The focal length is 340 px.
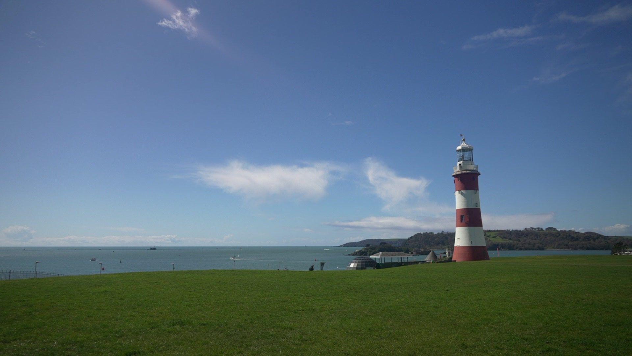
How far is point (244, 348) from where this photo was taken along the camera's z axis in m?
11.4

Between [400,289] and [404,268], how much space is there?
55.2ft

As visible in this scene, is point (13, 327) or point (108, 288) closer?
point (13, 327)

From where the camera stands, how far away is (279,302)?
17609mm

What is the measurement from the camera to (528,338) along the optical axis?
1201cm

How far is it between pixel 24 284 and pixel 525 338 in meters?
26.2

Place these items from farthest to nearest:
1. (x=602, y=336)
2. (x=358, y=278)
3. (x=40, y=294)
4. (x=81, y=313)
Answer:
1. (x=358, y=278)
2. (x=40, y=294)
3. (x=81, y=313)
4. (x=602, y=336)

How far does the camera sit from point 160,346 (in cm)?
1137

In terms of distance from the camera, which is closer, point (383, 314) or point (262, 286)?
point (383, 314)

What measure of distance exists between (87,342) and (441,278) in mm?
22466

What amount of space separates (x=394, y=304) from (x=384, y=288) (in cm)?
483

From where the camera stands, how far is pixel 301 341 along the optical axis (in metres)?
12.0

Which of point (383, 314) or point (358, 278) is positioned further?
point (358, 278)

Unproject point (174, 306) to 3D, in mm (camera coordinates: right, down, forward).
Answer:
(-6593, 6008, 16062)

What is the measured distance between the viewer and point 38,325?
1269cm

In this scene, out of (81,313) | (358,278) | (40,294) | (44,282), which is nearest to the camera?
(81,313)

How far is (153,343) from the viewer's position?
11.5 metres

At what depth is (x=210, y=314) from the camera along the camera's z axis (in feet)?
49.2

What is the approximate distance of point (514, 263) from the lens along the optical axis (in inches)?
1399

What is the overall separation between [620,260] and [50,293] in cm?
4819

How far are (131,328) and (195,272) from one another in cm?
1713

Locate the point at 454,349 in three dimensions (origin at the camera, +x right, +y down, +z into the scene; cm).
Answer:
(452, 559, 1120)

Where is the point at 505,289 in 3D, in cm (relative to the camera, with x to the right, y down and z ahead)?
(1118, 659, 2031)
